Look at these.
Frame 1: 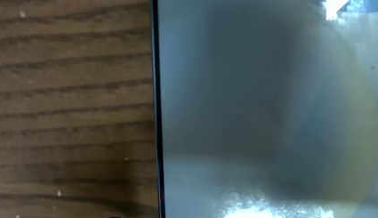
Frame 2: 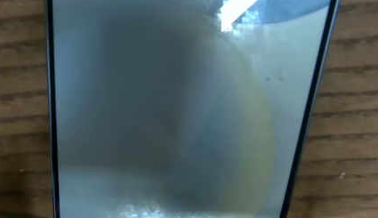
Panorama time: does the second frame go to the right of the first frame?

yes

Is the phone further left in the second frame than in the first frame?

yes

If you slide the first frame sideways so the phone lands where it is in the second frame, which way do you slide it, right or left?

left

